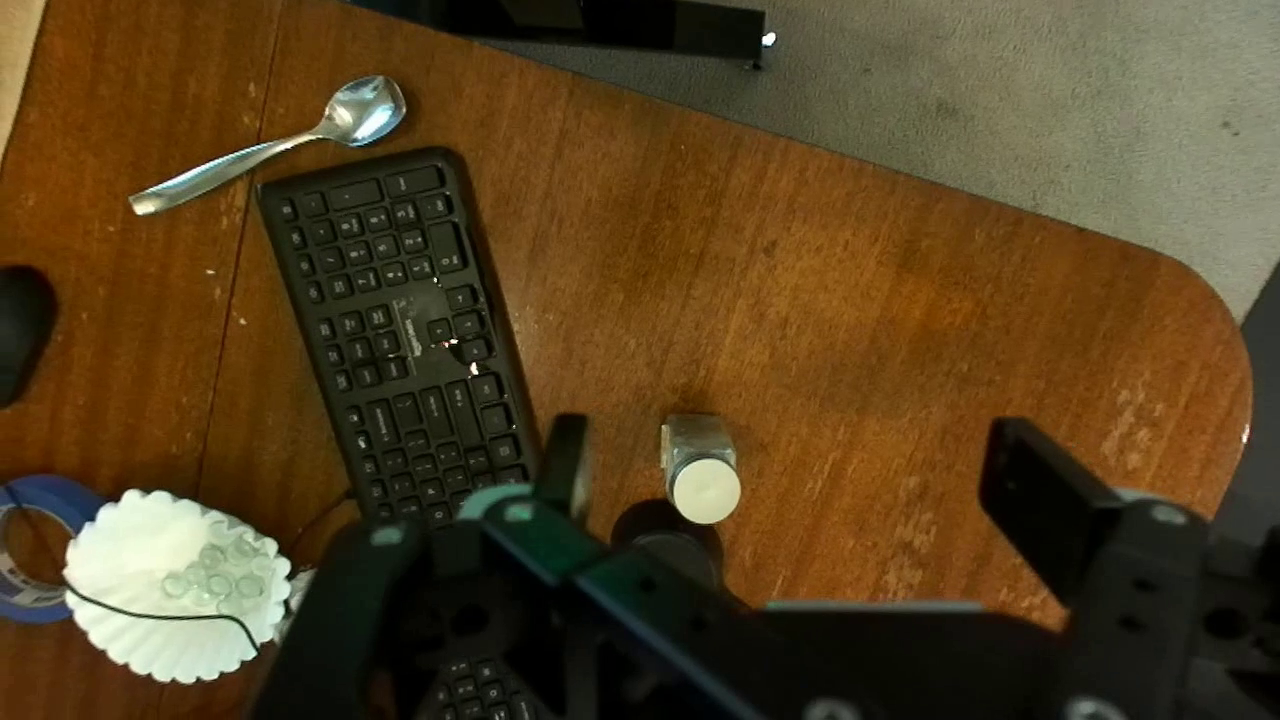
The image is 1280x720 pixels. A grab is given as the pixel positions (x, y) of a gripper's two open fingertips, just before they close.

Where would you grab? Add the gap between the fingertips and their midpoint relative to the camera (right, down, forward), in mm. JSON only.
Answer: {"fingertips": [[652, 473], [749, 474]], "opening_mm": 63, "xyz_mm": [36, 72, 477]}

